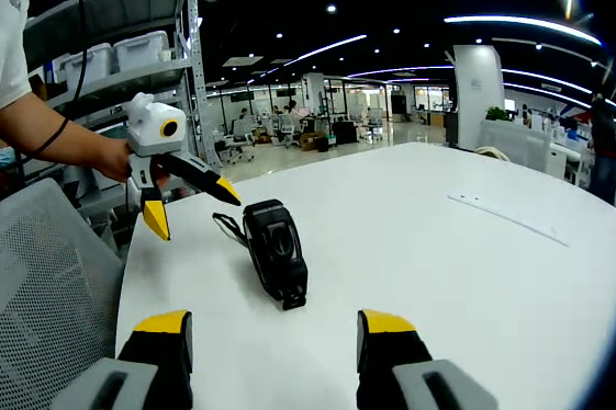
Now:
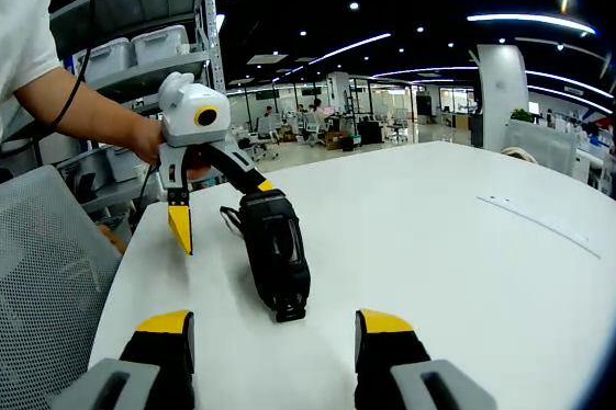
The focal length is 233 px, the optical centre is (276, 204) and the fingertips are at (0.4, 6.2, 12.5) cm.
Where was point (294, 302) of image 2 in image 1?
[296, 292]
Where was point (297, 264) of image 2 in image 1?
[296, 261]
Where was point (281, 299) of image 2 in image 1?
[285, 291]
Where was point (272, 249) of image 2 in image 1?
[279, 250]
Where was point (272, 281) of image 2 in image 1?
[276, 276]
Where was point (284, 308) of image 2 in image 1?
[290, 297]
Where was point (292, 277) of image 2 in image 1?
[293, 272]
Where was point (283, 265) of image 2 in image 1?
[286, 263]
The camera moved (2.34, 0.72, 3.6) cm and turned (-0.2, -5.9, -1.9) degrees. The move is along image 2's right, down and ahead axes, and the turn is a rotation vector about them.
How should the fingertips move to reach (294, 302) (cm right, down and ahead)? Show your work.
In image 1: (296, 292)
Lens distortion: small
Without the rotation = (296, 292) rotated by (0.2, 5.9, 1.9) degrees = (317, 293)
Disparity in x = 317 - 294 = 23 px
Pixels from centre = 317 - 276 = 41 px
Depth = (focal length × move right - pixels from centre × move ahead) / disparity = (233 × 2.34 - 41 × 3.6) / 23 = (545.22 - 147.6) / 23 = 397.62 / 23 = 17.3 cm
Right of the camera ≈ 1.5 cm
Down from the camera ≈ 7.8 cm
From the fingertips = (right, down, depth) - fingertips = (1.5, 7.8, 17.3) - (0.4, 6.2, 12.5) = (1.1, 1.6, 4.8) cm
If I closed now, would that point be between the fingertips? no
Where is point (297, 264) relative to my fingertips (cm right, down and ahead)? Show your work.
In image 1: (296, 261)
Lens distortion: small
Without the rotation = (296, 261) rotated by (0.2, 5.9, 1.9) degrees = (319, 262)
Disparity in x = 319 - 297 = 22 px
Pixels from centre = 319 - 276 = 43 px
Depth = (focal length × move right - pixels from centre × move ahead) / disparity = (233 × 2.34 - 43 × 3.6) / 22 = (545.22 - 154.8) / 22 = 390.42 / 22 = 17.7 cm
Right of the camera = (x - centre x) × depth / focal length = (297 - 276) × 17.7 / 233 = 1.6 cm
Down from the camera = (y - centre y) × depth / focal length = (264 - 204) × 17.7 / 233 = 4.6 cm
From the fingertips = (right, down, depth) - fingertips = (1.6, 4.6, 17.7) - (0.4, 6.2, 12.5) = (1.2, -1.6, 5.2) cm
If I closed now, would that point be between the fingertips? no
